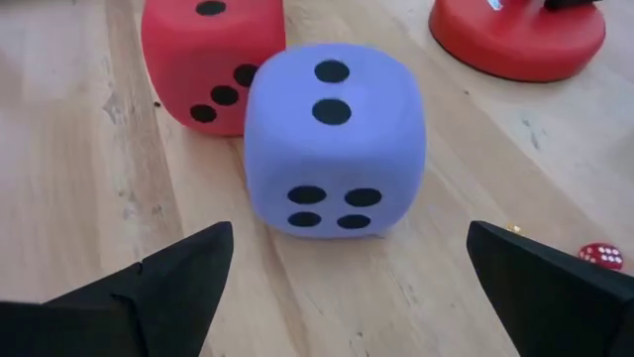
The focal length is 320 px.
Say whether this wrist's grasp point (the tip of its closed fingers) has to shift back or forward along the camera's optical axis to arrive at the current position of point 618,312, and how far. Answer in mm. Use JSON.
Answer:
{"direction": "back", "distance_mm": 51}

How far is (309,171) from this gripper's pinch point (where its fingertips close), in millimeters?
36

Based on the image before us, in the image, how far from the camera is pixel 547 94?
0.265 m

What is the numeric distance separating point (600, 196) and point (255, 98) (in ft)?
0.764

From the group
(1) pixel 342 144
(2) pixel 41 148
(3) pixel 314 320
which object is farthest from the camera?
(2) pixel 41 148

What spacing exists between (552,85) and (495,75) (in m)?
0.047

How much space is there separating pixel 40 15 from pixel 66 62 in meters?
0.087

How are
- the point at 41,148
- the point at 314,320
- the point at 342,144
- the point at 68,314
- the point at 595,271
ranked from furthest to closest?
1. the point at 41,148
2. the point at 314,320
3. the point at 342,144
4. the point at 595,271
5. the point at 68,314

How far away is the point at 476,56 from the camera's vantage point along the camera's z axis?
27.2 centimetres

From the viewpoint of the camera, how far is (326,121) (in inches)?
5.26

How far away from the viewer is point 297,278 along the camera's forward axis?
0.584ft

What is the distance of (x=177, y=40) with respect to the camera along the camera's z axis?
0.167m

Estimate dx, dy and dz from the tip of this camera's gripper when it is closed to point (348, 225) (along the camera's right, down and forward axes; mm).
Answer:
(4, 6, 58)

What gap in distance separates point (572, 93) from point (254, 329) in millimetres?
304

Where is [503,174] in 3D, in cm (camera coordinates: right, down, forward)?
(12.7, -0.4, 22.0)

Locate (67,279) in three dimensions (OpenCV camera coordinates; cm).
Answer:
(-13.8, 5.5, 17.4)

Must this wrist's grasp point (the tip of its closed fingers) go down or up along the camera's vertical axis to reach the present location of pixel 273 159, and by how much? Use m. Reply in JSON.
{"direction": "up", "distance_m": 0.027}

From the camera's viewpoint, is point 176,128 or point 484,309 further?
point 176,128

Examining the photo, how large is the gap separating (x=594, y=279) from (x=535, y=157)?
195 millimetres

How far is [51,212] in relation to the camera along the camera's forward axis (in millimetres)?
195

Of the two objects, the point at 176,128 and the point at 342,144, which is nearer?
the point at 342,144

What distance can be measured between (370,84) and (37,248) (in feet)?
0.679

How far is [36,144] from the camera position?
22.3cm

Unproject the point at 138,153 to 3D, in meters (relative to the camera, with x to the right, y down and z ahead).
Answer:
(-0.126, -0.018, 0.221)

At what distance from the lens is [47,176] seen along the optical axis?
20.9 cm

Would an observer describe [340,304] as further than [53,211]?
No

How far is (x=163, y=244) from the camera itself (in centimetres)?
18.6
